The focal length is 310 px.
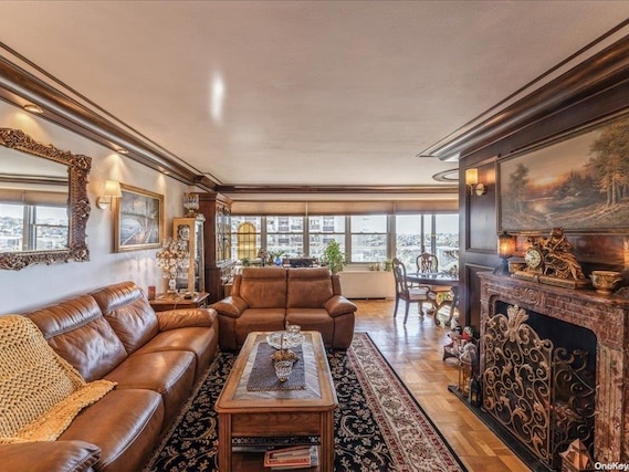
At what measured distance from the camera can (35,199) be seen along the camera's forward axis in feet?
7.20

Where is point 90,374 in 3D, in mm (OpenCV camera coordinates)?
(-1534, 943, 2044)

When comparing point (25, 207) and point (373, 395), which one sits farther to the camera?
point (373, 395)

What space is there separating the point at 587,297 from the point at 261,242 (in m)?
5.99

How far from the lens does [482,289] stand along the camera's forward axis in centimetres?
262

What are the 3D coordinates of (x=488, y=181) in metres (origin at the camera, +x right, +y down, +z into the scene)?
(1.62, -0.51, 2.96)

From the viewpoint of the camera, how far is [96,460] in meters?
1.28

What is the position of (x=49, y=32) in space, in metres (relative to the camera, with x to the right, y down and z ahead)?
(-1.30, -0.99, 1.45)

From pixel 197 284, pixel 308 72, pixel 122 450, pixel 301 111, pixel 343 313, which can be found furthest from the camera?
pixel 197 284

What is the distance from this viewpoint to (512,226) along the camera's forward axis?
2605 mm

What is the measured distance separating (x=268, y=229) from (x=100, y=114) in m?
4.75

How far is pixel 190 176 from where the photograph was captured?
4866 mm

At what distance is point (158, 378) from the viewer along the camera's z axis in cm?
207

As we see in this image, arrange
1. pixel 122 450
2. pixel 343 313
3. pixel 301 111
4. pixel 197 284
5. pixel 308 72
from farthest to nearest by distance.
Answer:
pixel 197 284 → pixel 343 313 → pixel 301 111 → pixel 308 72 → pixel 122 450

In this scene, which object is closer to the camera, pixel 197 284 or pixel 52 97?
pixel 52 97

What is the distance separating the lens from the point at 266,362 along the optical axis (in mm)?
2316

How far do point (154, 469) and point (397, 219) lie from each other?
6274 millimetres

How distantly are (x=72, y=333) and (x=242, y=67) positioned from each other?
2.13 meters

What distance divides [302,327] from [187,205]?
278 centimetres

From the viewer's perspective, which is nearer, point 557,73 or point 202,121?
point 557,73

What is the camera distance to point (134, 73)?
183cm

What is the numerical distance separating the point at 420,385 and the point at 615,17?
9.45 feet

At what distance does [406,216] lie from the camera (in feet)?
23.3
